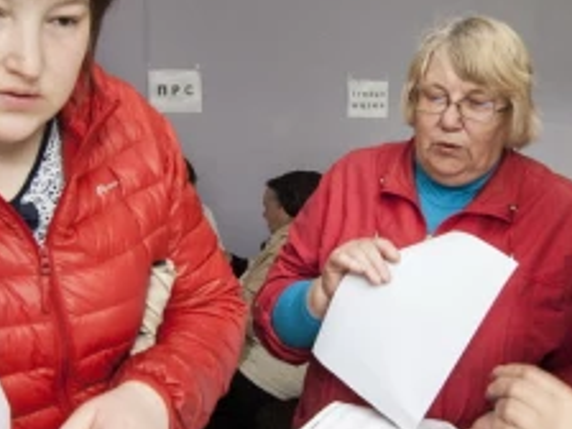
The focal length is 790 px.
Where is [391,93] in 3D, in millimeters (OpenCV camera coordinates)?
(556, -626, 4188)

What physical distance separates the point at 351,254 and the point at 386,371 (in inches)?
7.0

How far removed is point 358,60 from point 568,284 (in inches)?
117

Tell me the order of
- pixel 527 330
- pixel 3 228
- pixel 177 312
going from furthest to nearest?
1. pixel 527 330
2. pixel 177 312
3. pixel 3 228

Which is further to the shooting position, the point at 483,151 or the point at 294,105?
the point at 294,105

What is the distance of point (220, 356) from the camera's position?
86 centimetres

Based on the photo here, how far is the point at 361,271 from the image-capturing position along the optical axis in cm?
111

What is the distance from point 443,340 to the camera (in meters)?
0.99

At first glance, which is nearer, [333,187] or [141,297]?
[141,297]

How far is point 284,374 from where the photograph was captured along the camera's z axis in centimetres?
249

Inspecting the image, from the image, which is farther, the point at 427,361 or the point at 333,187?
the point at 333,187

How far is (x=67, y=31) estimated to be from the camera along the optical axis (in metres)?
0.72

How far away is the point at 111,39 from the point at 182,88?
1.23 ft

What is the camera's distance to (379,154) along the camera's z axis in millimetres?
1398

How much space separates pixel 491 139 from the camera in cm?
132

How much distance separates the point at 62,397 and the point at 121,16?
115 inches

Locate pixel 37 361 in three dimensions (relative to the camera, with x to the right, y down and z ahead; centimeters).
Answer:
(-24, 14, 74)

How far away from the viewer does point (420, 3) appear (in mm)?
4242

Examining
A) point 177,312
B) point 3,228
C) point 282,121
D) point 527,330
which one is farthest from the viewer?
point 282,121

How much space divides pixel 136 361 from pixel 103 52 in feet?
9.12

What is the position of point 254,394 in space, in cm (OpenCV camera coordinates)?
(-11, 61, 263)

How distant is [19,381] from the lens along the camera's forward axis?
2.43ft

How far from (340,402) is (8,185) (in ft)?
2.09
